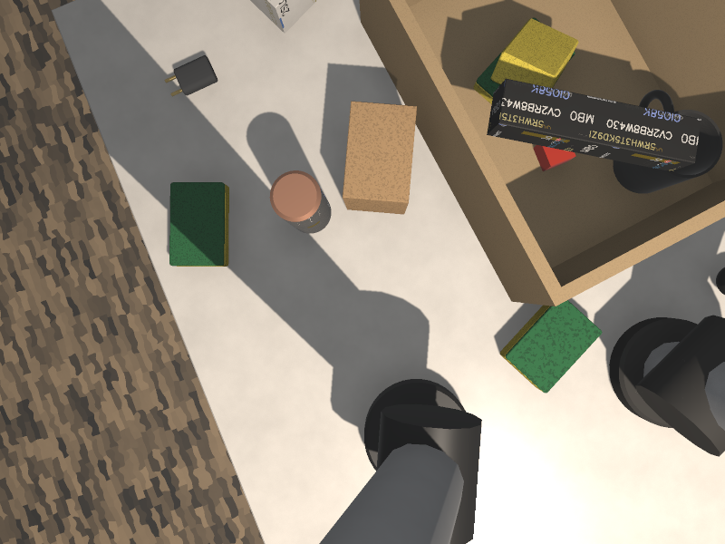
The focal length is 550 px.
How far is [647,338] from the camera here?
649 millimetres

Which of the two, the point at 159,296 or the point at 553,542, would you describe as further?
the point at 159,296

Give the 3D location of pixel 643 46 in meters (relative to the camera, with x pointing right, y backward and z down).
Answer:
(0.344, -0.677, -0.275)

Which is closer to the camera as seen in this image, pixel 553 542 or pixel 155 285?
pixel 553 542

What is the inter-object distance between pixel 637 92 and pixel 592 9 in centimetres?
11.9

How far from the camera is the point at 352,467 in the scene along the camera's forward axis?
27.11 inches

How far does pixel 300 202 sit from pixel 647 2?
0.46 meters

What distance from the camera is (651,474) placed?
0.68 m

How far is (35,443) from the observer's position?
158.7cm

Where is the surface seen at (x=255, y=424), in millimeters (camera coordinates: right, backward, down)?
(-134, -693, 191)

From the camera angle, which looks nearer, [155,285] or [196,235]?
[196,235]

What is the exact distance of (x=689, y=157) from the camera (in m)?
0.55

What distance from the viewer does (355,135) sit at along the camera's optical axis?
0.60 m

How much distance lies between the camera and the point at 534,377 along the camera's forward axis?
64.9 cm

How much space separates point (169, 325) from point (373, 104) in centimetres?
118.3

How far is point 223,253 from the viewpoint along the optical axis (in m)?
0.67

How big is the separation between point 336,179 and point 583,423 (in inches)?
16.92
